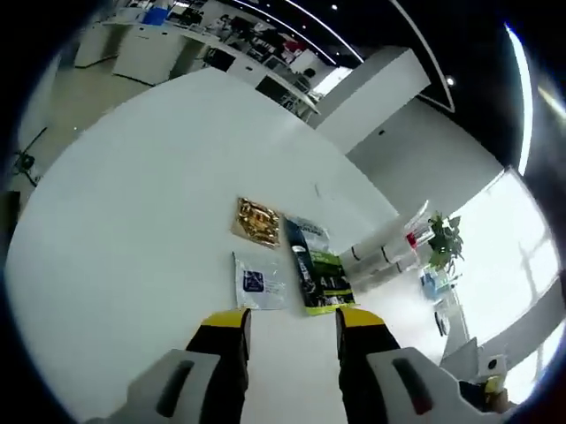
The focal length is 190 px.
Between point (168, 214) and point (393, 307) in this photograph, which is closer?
point (168, 214)

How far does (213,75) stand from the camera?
0.48m

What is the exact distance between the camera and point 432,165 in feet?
6.82

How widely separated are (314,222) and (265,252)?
5.41 inches

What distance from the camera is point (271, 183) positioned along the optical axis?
0.32 m

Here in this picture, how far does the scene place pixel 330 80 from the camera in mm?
4122

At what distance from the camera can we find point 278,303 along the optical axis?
190 mm

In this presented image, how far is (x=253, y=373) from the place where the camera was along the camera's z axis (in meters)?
0.12

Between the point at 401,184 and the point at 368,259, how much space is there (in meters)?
2.74

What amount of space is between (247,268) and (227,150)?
0.661ft

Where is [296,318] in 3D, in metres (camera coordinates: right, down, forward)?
(0.006, 0.107, 0.193)

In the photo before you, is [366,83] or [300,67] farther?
[300,67]

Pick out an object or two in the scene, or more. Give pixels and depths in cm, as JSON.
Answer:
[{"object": "white table", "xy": [141, 202], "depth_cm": 14.0}, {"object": "gold sachet", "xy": [256, 220], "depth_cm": 23.8}, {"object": "dark green pouch", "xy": [317, 272], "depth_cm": 25.3}, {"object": "silvery sachet", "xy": [259, 283], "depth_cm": 19.0}]

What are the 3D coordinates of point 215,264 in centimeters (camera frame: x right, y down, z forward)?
(-7.3, 3.9, 16.7)

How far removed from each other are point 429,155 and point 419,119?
79.8 centimetres

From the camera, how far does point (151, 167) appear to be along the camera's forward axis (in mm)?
165

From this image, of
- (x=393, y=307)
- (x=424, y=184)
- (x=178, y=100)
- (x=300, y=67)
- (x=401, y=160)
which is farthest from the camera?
(x=300, y=67)

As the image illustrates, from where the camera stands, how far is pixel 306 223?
0.31 metres
